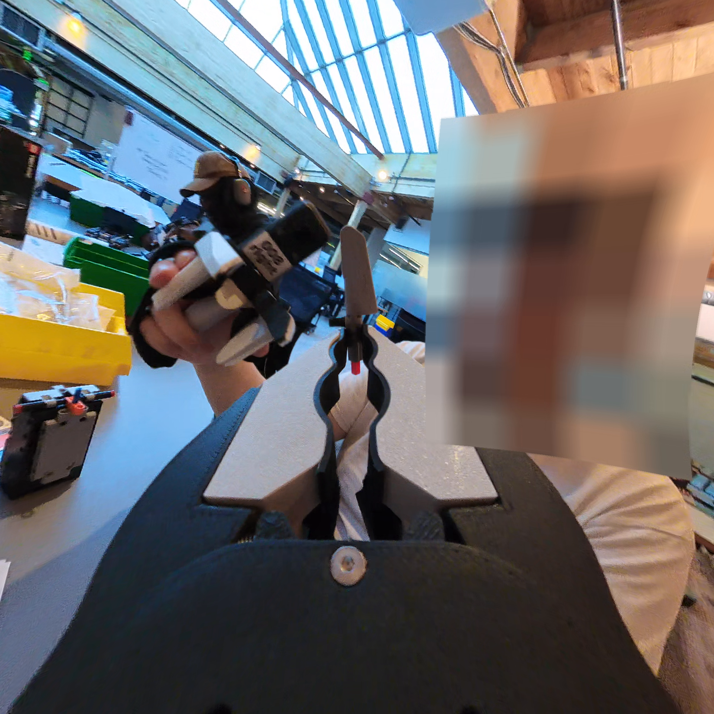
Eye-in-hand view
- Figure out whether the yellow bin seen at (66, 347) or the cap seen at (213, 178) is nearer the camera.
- The cap
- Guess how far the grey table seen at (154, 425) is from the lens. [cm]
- 47.4 centimeters
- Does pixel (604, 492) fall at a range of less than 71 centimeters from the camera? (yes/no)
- Yes
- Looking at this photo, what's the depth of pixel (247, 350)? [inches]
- 7.9 inches
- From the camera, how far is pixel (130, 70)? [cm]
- 499.4 centimeters
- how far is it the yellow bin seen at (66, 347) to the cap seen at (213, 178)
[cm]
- 36.6 centimeters
